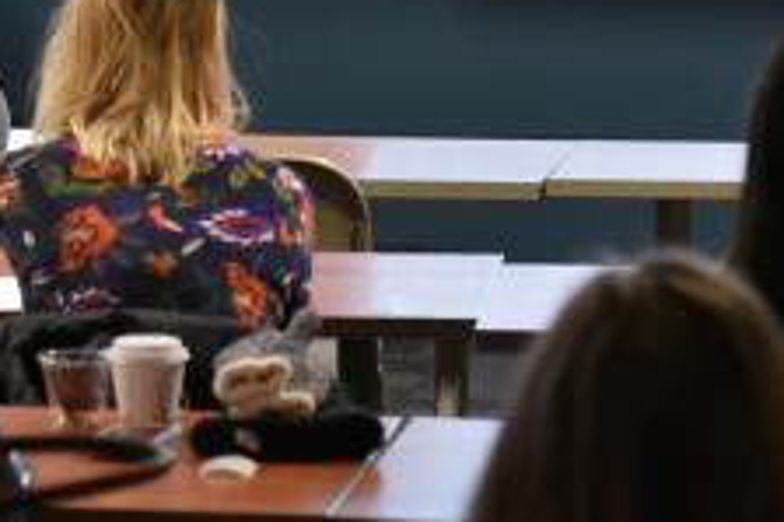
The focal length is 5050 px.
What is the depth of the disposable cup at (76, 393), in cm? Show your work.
Edges: (72, 348), (72, 429)
Real span ≈ 8.6 cm
Span in pixels = 429 - 348 = 81 px
Distance from the camera = focal length * real span / span in pixels = 5050 * 8.6 / 81 = 536.2 cm
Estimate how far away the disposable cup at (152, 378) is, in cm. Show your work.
Edges: (146, 333), (146, 433)
Real span ≈ 10.5 cm
Span in pixels = 433 - 333 = 100 px
Distance from the camera = focal length * real span / span in pixels = 5050 * 10.5 / 100 = 530.2 cm
